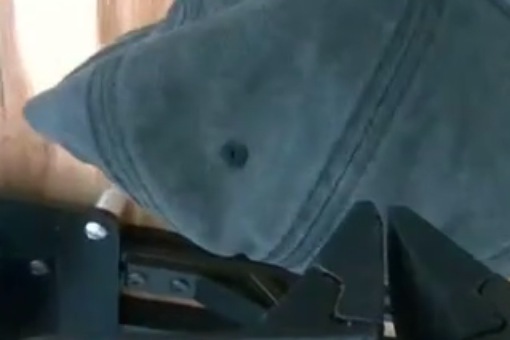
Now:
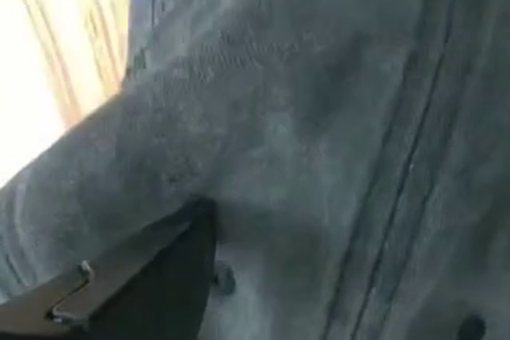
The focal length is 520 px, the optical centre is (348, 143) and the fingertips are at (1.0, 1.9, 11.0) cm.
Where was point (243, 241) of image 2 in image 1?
[267, 123]
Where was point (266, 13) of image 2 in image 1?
out of view
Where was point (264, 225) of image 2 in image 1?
[284, 115]
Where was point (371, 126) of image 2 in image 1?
[369, 61]
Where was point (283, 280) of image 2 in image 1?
[291, 153]
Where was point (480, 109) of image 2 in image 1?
[432, 64]
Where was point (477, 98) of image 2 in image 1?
[431, 57]
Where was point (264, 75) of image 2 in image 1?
[308, 17]
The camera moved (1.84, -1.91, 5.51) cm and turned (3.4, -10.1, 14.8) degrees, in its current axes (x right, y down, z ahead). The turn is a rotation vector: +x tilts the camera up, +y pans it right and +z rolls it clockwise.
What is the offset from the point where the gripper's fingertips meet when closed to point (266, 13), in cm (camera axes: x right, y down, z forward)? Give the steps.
Same point in image 1: out of view, so can't triangulate
Estimated depth ≈ 10.0 cm
Right of the camera = (x - centre x) · depth / focal length = (266 - 348) · 10.0 / 520 = -1.6 cm
Down from the camera = (y - centre y) · depth / focal length = (13 - 143) · 10.0 / 520 = -2.5 cm
Offset = (right, down, depth) - fingertips = (-1.6, -2.5, 10.0) - (1.0, 1.9, 11.0) = (-2.6, -4.4, -1.0) cm
If I closed now, would that point be between the fingertips? no
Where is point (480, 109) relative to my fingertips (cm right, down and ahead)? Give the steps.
Same point in image 1: (432, 64)
Lens distortion: small
Without the rotation = (432, 64) rotated by (-3.4, 10.1, -14.8) degrees = (507, 61)
Parallax in y = 61 - 109 = -48 px
Pixels from centre = 61 - 143 = -82 px
Depth = (focal length · move down - pixels from centre · move ahead) / parallax = (520 · (-1.91) - (-82) · 5.51) / (-48) = (-993.2 - (-451.82)) / (-48) = -541.38 / (-48) = 11.3 cm
Right of the camera = (x - centre x) · depth / focal length = (480 - 348) · 11.3 / 520 = 2.9 cm
Down from the camera = (y - centre y) · depth / focal length = (109 - 143) · 11.3 / 520 = -0.7 cm
Offset = (right, down, depth) - fingertips = (2.9, -0.7, 11.3) - (1.0, 1.9, 11.0) = (1.9, -2.6, 0.3) cm
If I closed now, would that point be between the fingertips? no
